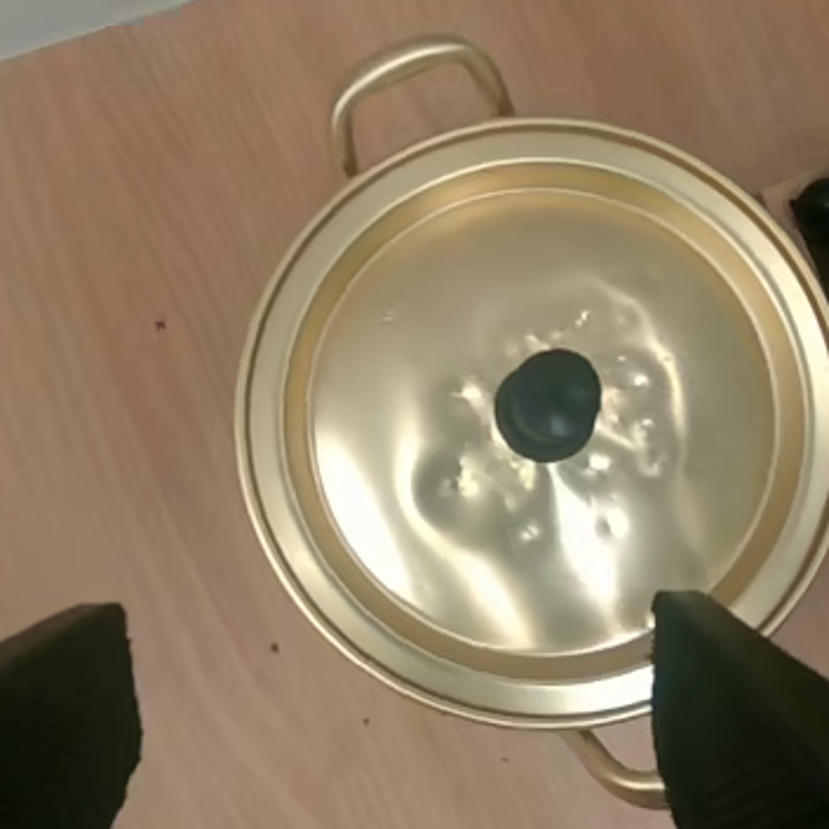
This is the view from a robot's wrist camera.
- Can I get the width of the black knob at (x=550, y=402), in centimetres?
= 3
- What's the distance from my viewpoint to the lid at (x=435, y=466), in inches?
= 10
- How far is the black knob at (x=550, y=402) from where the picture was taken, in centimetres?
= 23
